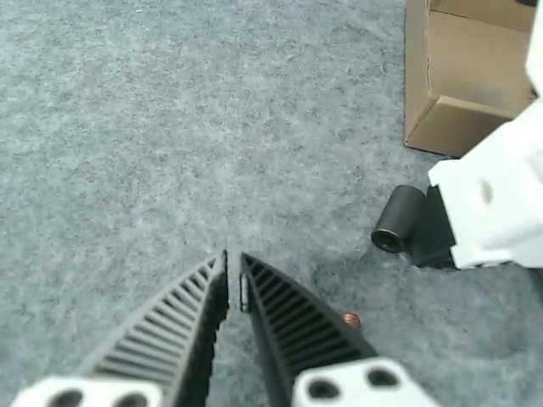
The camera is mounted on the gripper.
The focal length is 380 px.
Input: Which is closer to the camera if you compare pixel (184, 56) and the sleeve seen at (399, 219)?
Output: sleeve seen at (399, 219)
Input: dist the sleeve seen at (399, 219) to pixel (233, 94) (inches)? Number only.
Output: 5.1
Input: Range to pixel (105, 95) (inches)? Number only.
Output: 9.4
Input: Tell me how far into the scene pixel (249, 76) sits, measured from the camera. [inches] Number only.
Output: 10.1
Input: Which is closest to the camera between pixel (175, 275) and pixel (233, 94)?
Output: pixel (175, 275)
